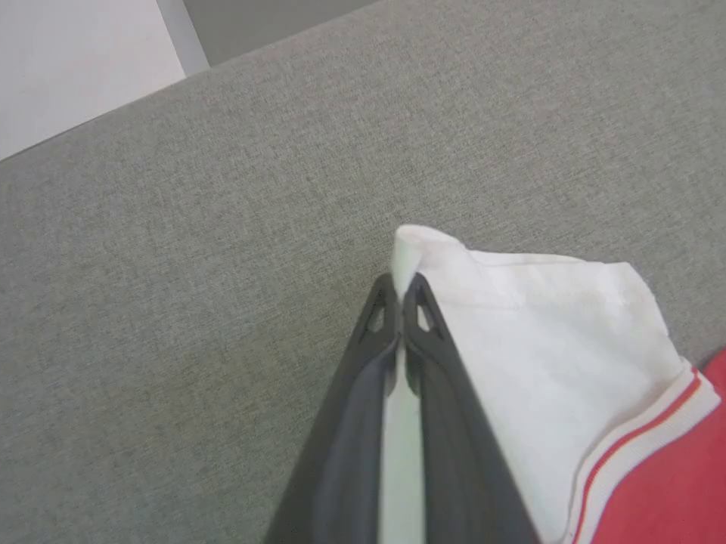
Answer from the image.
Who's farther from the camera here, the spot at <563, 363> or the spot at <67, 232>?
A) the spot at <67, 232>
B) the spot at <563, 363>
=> A
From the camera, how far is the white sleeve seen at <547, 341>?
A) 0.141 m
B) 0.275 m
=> A
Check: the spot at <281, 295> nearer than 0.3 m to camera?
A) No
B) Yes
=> B
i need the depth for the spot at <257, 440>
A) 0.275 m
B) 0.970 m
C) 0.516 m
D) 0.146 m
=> D
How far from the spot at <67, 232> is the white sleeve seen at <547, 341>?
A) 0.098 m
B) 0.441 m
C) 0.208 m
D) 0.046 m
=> C
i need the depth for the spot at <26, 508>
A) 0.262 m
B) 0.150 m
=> B
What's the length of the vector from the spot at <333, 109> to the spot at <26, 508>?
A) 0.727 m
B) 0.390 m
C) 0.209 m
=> C
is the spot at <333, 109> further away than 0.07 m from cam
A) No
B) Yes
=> B
